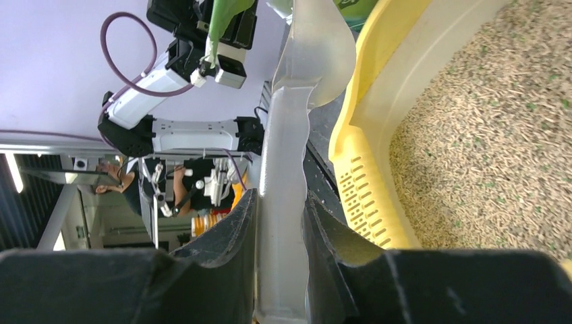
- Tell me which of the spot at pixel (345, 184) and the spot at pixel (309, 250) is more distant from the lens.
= spot at pixel (345, 184)
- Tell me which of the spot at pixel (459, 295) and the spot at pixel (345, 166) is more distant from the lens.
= spot at pixel (345, 166)
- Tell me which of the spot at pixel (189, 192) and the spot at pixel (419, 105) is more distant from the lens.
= spot at pixel (189, 192)
